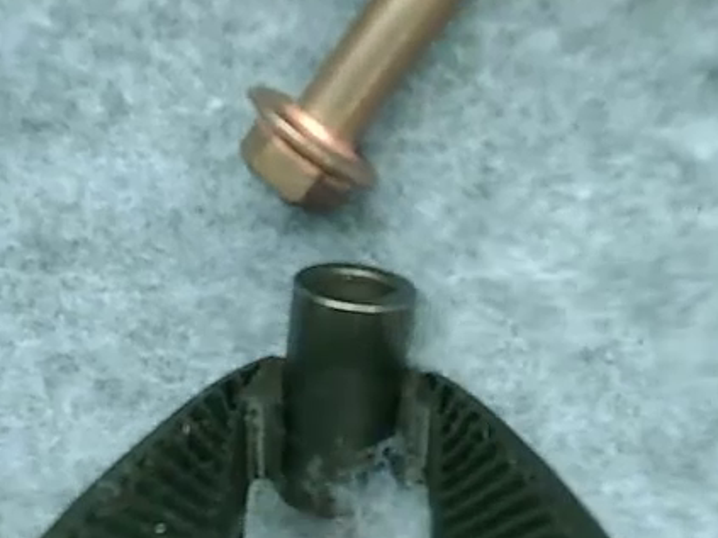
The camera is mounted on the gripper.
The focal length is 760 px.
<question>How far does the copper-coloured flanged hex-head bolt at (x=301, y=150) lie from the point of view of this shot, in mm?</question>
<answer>96 millimetres.</answer>
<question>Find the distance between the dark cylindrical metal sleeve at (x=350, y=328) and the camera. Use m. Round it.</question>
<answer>0.10 metres.</answer>
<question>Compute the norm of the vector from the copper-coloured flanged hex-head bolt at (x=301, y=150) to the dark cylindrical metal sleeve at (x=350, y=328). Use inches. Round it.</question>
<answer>1 inch.</answer>
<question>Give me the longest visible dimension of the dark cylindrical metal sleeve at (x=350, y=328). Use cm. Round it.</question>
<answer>4 centimetres.</answer>
